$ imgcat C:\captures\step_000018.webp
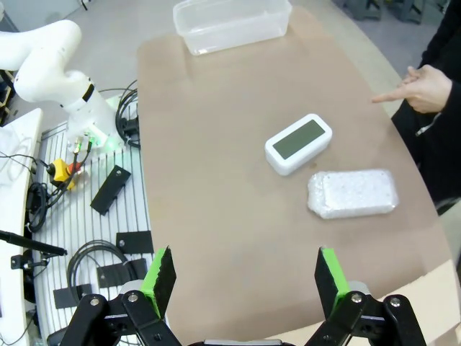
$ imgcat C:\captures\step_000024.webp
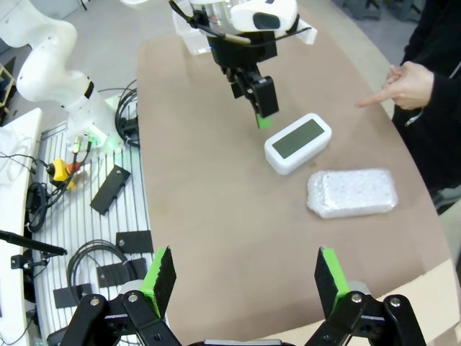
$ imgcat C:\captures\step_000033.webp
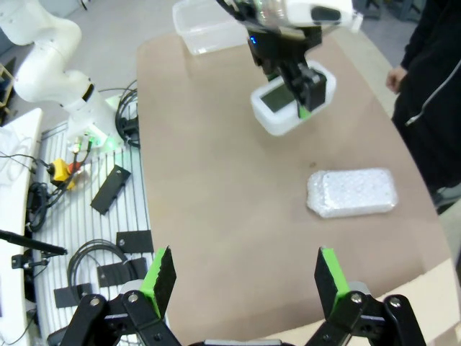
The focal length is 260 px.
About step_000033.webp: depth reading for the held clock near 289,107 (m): 0.370
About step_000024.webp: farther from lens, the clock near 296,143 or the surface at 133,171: surface at 133,171
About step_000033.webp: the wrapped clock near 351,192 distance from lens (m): 0.436
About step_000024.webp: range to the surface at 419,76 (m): 0.351
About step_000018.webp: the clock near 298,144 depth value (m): 0.495
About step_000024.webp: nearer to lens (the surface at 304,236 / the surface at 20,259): surface at 304,236
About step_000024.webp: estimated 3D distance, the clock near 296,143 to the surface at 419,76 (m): 0.275
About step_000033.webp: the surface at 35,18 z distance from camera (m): 0.360
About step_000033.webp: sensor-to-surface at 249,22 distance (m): 0.237
